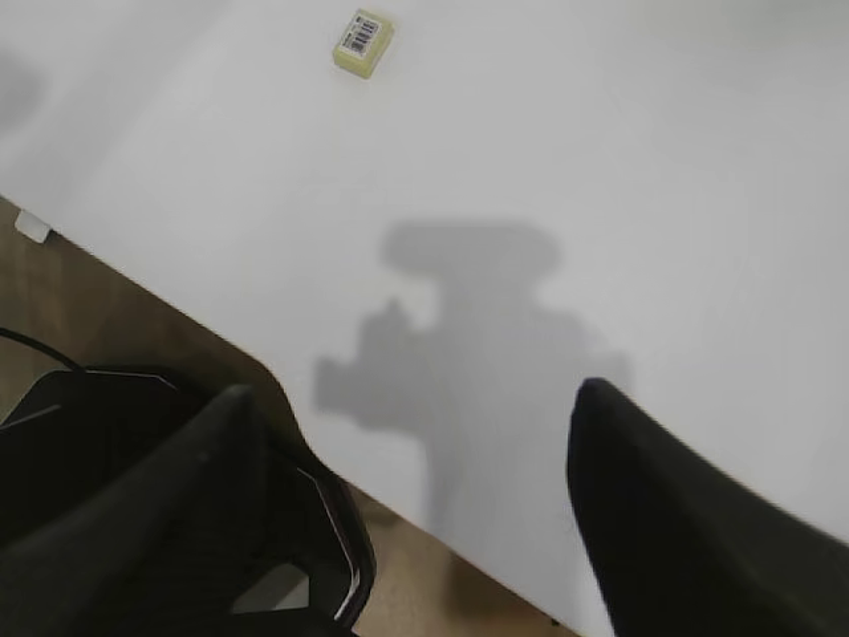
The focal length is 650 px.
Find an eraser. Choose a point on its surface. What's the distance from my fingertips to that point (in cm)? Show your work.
Where the fingertips would meet: pixel (420, 430), depth: about 12.1 cm
Eraser: pixel (361, 40), depth: about 34.9 cm
Forward = object depth - fingertip depth = 34.9 - 12.1 = 22.8 cm
Right of the fingertips: about -3.4 cm
Down from the fingertips: about -16.1 cm
Distance = sqrt(forward^2 + right^2 + down^2) = sqrt(22.8^2 + (-3.4)^2 + (-16.1)^2) = 28.1 cm
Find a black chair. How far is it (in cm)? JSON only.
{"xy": [161, 504], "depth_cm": 7.9}
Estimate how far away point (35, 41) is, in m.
0.360
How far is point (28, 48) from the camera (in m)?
0.359
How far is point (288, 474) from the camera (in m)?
0.867
